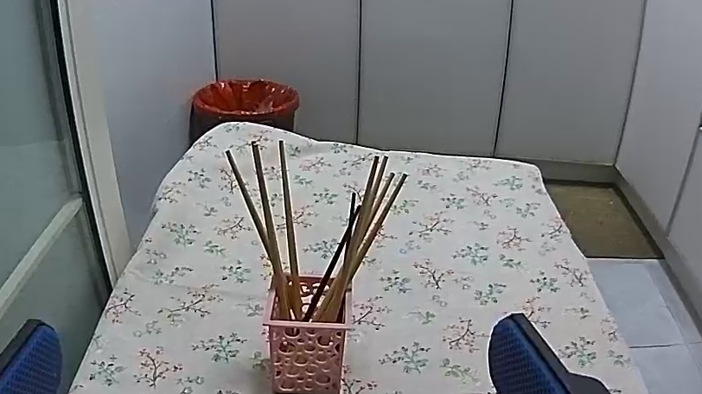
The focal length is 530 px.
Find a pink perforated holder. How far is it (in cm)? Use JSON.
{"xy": [303, 352], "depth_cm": 47.0}
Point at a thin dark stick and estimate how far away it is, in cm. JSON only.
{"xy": [322, 286], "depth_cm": 51.1}
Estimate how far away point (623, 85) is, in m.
1.265
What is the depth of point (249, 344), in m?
0.563
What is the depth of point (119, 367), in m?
0.525
